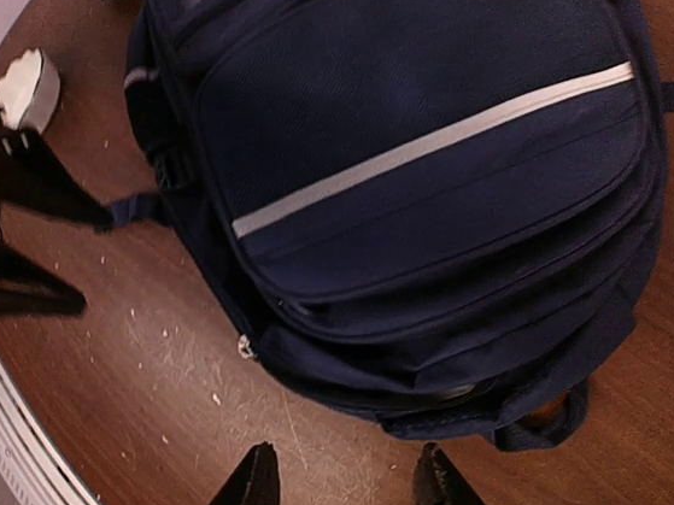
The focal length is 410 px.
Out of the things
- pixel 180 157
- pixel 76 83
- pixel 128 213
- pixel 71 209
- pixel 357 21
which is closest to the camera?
pixel 71 209

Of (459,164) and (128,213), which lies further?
(128,213)

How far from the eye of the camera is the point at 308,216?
0.638 ft

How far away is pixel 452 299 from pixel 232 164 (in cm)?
13.0

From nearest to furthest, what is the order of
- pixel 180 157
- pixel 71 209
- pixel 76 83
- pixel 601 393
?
pixel 71 209 → pixel 601 393 → pixel 180 157 → pixel 76 83

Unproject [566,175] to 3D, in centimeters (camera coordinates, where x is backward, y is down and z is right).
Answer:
(-16.6, -3.5, 10.6)

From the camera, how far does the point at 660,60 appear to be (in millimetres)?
229

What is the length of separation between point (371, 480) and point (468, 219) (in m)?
0.180

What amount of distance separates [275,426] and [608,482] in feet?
0.764

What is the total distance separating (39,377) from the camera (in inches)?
13.06

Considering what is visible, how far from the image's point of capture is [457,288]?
182 millimetres

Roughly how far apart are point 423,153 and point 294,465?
0.217 metres

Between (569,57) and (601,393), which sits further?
(601,393)

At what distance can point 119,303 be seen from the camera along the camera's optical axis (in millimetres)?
314

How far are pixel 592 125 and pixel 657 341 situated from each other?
0.154 meters

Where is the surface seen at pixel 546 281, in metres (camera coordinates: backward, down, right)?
(-0.172, 0.014, 0.097)

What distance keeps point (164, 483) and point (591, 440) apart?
1.046ft

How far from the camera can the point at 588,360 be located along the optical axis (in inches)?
6.93

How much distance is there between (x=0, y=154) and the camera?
12.6 cm

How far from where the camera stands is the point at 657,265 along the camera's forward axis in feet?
0.701

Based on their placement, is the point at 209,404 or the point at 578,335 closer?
the point at 578,335

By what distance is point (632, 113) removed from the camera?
15.8cm

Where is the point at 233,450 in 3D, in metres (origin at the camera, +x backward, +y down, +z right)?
(-0.268, 0.144, -0.075)
